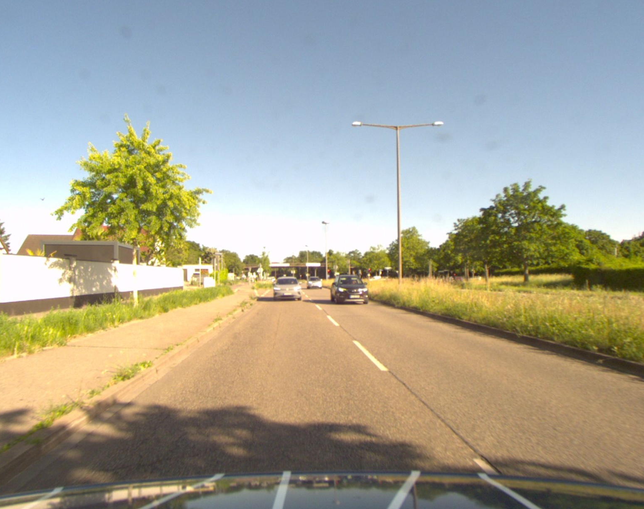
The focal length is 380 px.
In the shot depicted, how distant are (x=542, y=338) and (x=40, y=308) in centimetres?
1506

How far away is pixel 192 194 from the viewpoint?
14.0 m

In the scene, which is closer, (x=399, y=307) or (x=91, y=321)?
(x=91, y=321)

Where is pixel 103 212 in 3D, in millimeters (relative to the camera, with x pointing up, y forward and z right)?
(1490, 12939, -7809)

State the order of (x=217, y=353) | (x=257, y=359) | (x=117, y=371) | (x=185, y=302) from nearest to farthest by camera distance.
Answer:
(x=117, y=371)
(x=257, y=359)
(x=217, y=353)
(x=185, y=302)

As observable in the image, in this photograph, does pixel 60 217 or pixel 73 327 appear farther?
pixel 60 217

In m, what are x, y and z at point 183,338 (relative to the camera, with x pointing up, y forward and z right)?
(-2.16, 9.36, -3.58)

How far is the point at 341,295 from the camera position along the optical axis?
72.7 ft

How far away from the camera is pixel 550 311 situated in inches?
375

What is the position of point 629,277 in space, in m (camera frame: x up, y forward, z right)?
(-2.05, 34.01, 25.19)

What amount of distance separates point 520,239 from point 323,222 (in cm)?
3518

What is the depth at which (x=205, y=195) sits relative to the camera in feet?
46.5

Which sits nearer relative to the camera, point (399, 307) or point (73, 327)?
point (73, 327)

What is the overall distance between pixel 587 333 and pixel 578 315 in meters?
1.17

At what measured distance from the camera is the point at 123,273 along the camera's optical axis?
1911 centimetres

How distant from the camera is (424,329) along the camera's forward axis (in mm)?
12025

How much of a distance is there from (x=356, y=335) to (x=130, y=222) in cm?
799

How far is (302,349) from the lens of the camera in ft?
28.4

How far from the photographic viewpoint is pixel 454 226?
6744 cm

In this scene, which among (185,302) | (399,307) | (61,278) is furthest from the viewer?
(399,307)

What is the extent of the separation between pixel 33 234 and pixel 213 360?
8365 centimetres

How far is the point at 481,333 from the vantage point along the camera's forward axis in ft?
35.8

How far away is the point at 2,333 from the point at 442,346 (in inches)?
376
